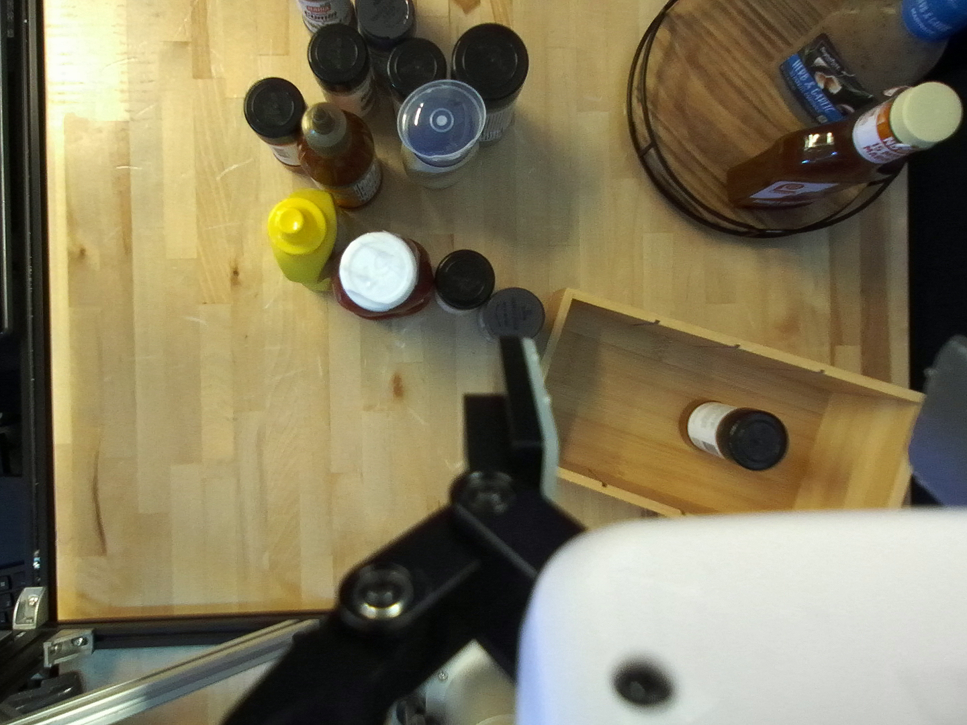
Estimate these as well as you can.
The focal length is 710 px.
Q: If I pad the canvas so the yellow mustard bottle at (304, 215) ends up centred, which side needs the extra padding, left or right?
A: Left
Q: To centre the yellow mustard bottle at (304, 215) in view, should the wrist camera pan left or right?
A: Left
